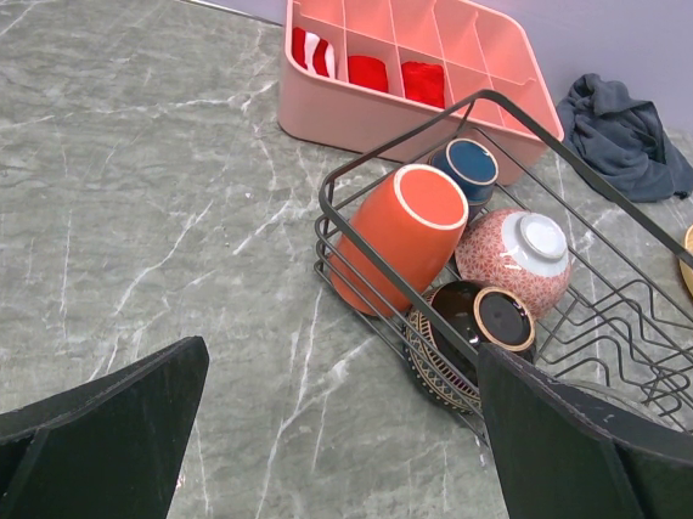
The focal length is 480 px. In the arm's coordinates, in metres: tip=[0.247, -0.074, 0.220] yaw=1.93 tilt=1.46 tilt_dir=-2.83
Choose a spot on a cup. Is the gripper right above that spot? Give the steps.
Cup: at (465, 158)
Going straight down, the gripper lands at: (241, 481)
Gap right in the picture: about 0.134 m
Gap up in the picture: about 0.245 m
Picture right, in the arm's axes = (cos(yaw), sin(yaw)) = (cos(1.93), sin(1.93)) = (-0.352, 0.936)
Picture up, in the arm's axes = (-sin(yaw), cos(yaw)) = (-0.936, -0.352)
Move = gap right * picture right + gap up * picture up = 0.134 * (-0.352, 0.936) + 0.245 * (-0.936, -0.352) = (-0.276, 0.039) m
New position = tip + move = (0.247, -0.074) + (-0.276, 0.039) = (-0.029, -0.035) m
Length of the move = sqrt((-0.276)^2 + 0.039^2) = 0.279 m
Lined up (within 0.02 m)? 0.279 >= 0.02, so no
